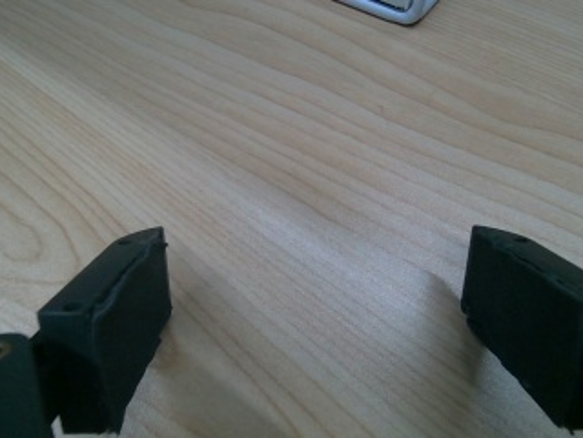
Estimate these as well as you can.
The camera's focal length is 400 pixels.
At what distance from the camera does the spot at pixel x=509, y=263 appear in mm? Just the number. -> 78
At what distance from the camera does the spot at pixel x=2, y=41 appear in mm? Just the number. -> 156
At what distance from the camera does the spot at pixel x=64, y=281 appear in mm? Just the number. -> 109
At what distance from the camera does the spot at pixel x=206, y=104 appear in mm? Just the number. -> 142
